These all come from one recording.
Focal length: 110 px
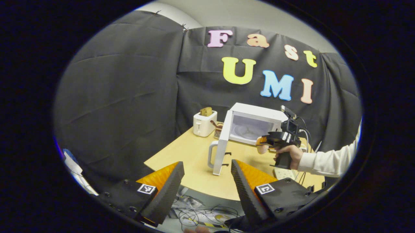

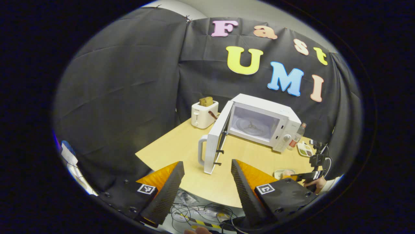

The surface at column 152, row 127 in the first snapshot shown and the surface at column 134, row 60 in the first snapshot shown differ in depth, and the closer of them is the surface at column 134, row 60 in the first snapshot shown.
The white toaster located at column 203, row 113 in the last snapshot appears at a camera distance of 70.4 cm.
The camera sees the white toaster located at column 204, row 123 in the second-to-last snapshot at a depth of 76.8 cm.
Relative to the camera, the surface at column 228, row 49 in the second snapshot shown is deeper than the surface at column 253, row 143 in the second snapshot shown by 14.8 cm.
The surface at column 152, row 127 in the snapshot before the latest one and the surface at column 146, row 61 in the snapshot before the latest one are 68.7 cm apart.
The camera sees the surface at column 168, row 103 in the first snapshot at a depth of 103.7 cm.
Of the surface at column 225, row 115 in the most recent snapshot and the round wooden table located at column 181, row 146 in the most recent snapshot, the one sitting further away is the round wooden table located at column 181, row 146 in the most recent snapshot.
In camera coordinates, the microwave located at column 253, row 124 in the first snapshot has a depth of 77.2 cm.
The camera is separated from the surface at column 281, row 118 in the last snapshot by 47.1 cm.
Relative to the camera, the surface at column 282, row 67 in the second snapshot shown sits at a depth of 66.4 cm.
